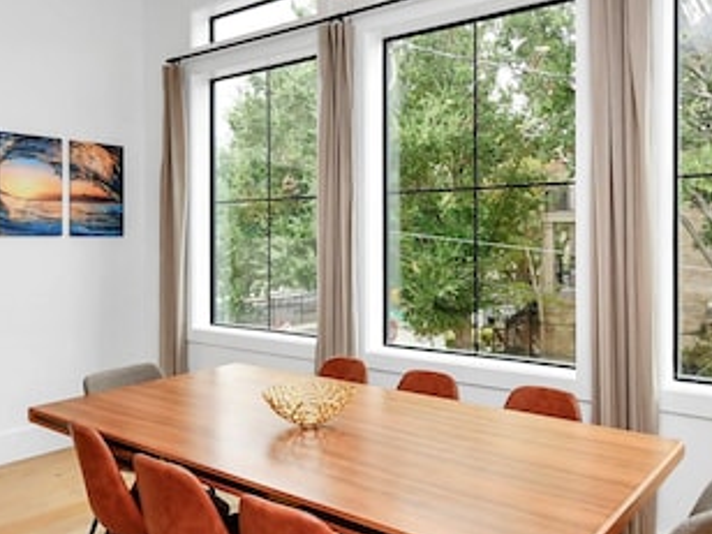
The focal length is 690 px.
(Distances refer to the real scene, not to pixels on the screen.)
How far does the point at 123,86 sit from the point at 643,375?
4159 mm

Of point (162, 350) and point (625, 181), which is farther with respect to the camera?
point (162, 350)

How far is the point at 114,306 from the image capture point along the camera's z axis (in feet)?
17.2

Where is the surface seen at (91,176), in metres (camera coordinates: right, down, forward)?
(-1.94, -0.67, 5.01)

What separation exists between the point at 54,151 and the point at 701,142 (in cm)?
403

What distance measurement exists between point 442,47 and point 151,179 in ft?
8.55

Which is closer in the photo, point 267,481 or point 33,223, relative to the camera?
point 267,481

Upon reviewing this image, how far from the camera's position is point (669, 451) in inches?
85.5

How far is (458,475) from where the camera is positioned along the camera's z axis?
77.8 inches

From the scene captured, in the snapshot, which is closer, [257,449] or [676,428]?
[257,449]

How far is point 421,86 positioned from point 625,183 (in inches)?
56.3

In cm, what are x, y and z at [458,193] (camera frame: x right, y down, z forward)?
(57, -42, 382)

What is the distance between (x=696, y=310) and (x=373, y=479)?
1.87 metres

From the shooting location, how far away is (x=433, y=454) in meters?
2.15

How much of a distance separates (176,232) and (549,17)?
287cm

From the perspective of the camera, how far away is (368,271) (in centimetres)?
403

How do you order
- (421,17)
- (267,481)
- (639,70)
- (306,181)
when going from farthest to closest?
(306,181), (421,17), (639,70), (267,481)

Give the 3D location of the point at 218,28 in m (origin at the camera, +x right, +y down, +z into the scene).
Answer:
(-1.01, -1.76, 4.93)

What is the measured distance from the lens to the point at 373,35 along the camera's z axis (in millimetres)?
3946

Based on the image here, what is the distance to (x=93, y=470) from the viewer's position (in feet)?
7.60

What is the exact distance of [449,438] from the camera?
2310 mm

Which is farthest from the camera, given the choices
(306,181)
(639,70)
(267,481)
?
(306,181)

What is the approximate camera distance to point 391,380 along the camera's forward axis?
393 cm
